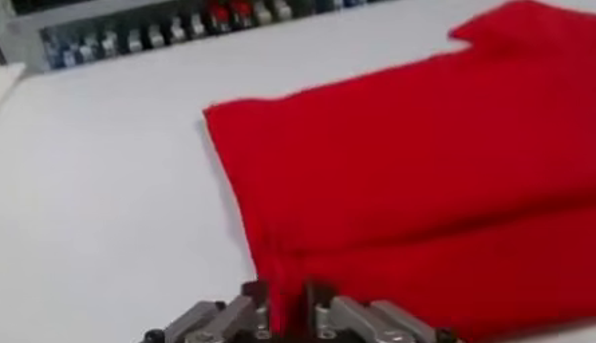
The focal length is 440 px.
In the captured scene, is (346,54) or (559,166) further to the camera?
(346,54)

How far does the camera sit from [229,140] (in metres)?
0.415

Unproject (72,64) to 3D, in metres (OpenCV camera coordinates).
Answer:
(-0.723, -0.342, 1.364)

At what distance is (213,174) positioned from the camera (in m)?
0.391

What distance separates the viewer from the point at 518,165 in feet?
1.133

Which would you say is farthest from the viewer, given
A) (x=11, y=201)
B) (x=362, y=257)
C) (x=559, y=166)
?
(x=11, y=201)

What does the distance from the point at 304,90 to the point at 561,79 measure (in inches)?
9.62

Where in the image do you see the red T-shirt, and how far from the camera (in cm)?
(473, 158), 35.8 cm

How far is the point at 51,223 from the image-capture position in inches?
14.09

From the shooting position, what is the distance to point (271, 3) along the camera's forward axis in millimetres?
1571

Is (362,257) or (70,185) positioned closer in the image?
(362,257)

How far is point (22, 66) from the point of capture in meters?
0.680

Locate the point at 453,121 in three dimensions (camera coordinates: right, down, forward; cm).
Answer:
(13.6, -4.4, 40.4)

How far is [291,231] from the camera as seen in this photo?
306 mm

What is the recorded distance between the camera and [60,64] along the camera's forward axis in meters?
1.383

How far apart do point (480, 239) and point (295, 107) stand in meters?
0.225

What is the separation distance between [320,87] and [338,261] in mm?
247

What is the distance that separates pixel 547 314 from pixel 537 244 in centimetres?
5.3
